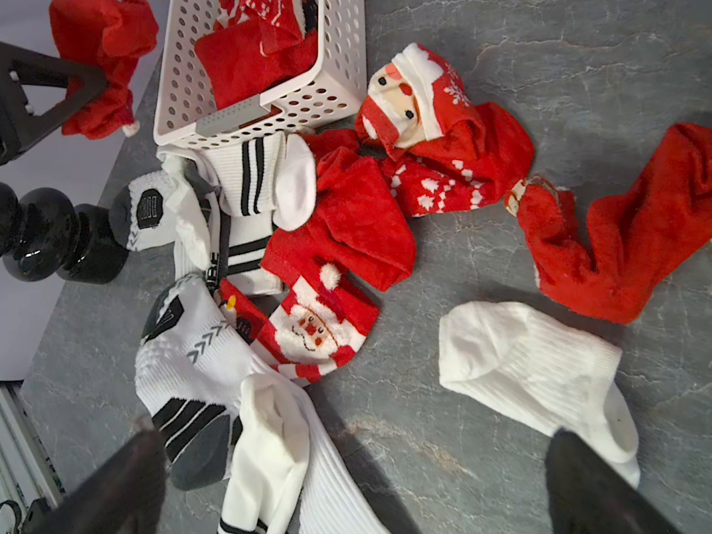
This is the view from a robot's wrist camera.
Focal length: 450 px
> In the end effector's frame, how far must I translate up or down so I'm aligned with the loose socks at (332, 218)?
3.1 inches down
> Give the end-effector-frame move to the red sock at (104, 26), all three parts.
6.7 inches to the left, then 2.2 inches up, then 10.2 inches forward
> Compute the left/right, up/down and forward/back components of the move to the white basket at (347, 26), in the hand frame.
0.2 inches to the left, then 1.8 inches up, then 14.0 inches forward
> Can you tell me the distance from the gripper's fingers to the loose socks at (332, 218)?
About 10.3 inches
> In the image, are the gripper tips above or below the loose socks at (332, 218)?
Below
